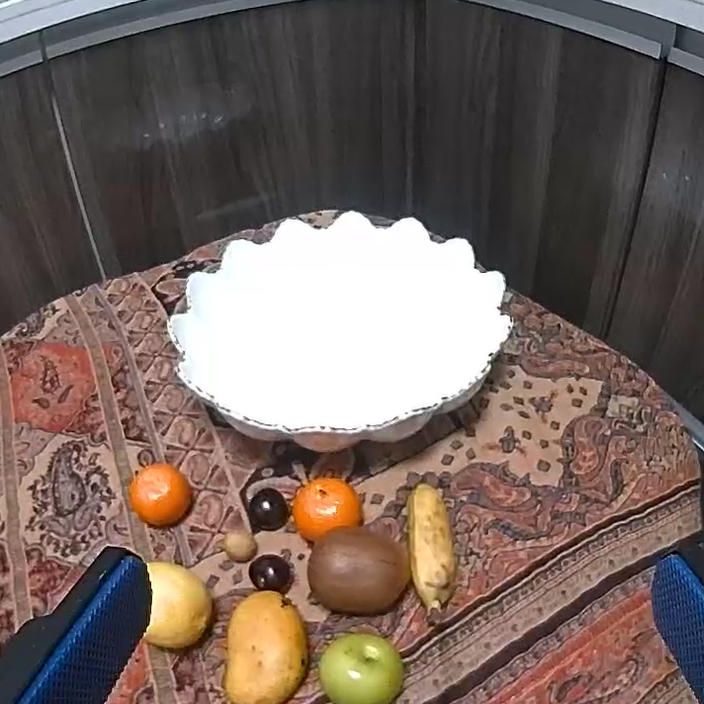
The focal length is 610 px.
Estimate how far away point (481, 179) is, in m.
0.70
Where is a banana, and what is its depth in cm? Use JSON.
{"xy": [432, 555], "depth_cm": 37.8}
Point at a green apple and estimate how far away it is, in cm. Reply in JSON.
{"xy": [361, 666], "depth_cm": 30.7}
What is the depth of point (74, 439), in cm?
47.1
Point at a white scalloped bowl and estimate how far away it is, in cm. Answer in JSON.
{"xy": [416, 331], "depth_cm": 55.2}
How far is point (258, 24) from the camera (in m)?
0.59
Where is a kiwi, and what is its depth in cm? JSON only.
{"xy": [355, 564], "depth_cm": 35.2}
